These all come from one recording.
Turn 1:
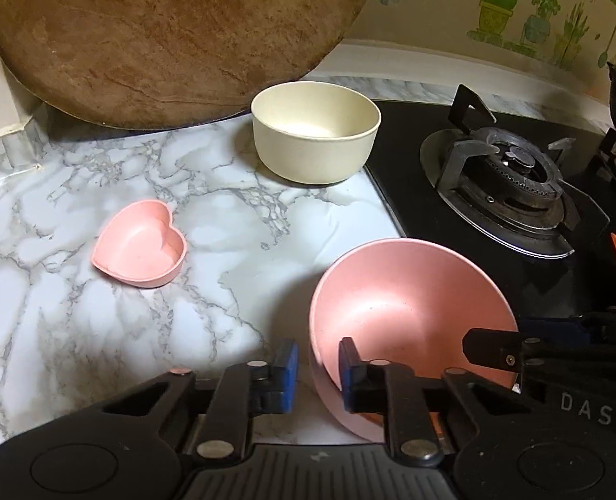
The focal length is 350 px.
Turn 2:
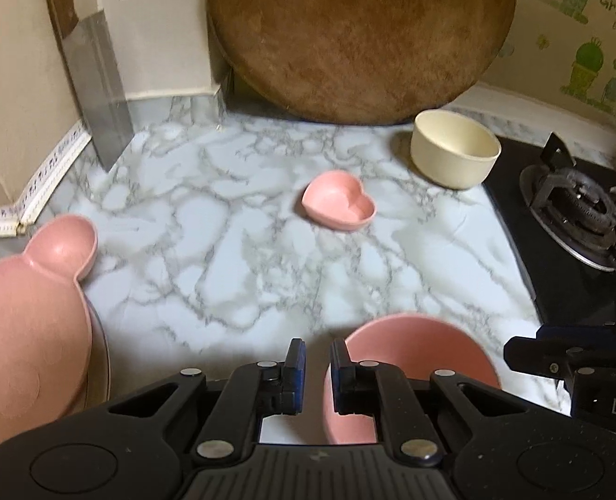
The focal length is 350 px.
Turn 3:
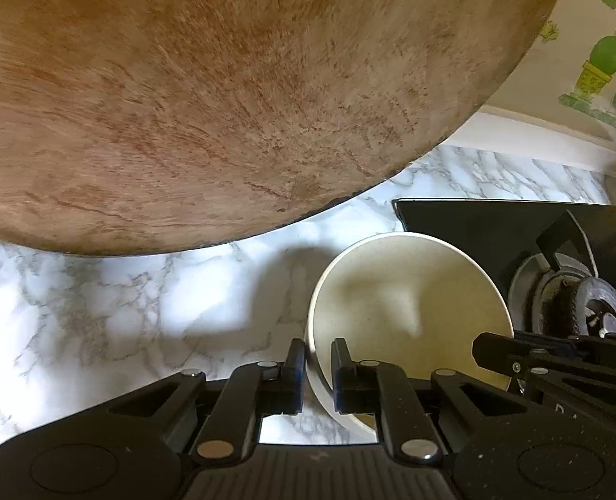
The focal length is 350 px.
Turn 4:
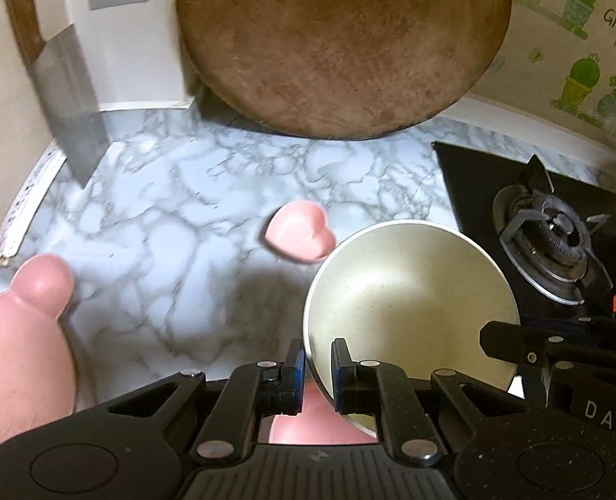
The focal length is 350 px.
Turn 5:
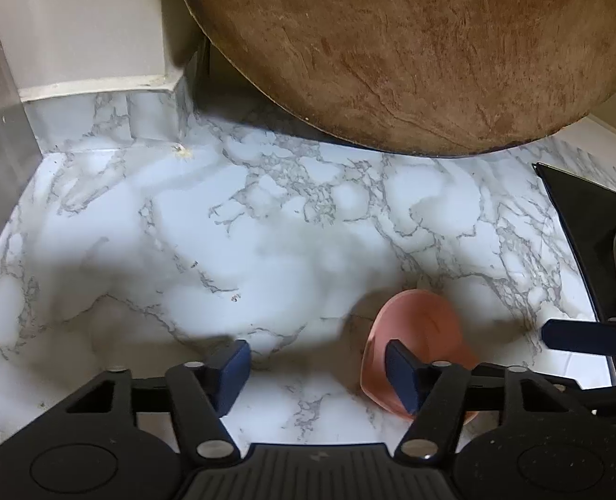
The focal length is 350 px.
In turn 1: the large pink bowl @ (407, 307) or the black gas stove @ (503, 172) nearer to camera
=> The large pink bowl is the nearer one.
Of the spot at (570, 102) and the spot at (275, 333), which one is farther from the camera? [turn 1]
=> The spot at (570, 102) is more distant.
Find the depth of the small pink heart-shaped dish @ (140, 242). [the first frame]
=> About 23.8 cm.
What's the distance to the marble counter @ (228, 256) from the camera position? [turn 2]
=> About 30.4 cm from the camera.
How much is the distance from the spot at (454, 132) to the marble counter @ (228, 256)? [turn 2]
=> Roughly 33.0 cm in a straight line.
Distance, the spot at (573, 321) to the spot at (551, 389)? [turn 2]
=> approx 8.4 cm
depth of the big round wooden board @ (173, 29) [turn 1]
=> About 25.4 cm.
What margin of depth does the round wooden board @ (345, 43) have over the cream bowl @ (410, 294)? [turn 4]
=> 15.0 cm, approximately.
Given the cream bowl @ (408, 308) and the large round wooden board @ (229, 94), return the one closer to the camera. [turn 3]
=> Going with the large round wooden board.
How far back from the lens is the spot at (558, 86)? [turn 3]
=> It's 30.7 cm away.
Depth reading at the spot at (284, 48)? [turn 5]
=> It's 18.3 cm away.
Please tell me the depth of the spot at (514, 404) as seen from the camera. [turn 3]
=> About 6.9 cm from the camera.
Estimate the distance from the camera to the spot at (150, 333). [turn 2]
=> Roughly 25.0 cm.
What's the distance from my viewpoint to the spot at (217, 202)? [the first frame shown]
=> It's roughly 27.7 cm from the lens.
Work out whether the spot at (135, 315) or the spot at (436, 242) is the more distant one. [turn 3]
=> The spot at (135, 315).
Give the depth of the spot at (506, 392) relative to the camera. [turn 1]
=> About 7.4 cm from the camera.
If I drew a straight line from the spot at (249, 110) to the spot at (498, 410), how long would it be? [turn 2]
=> approx 49.4 cm
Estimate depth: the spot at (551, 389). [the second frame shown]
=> It's roughly 23.1 cm from the lens.
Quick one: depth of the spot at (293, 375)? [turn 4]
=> Depth: 10.7 cm.
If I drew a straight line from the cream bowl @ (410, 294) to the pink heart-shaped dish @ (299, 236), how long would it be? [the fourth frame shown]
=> roughly 19.1 cm
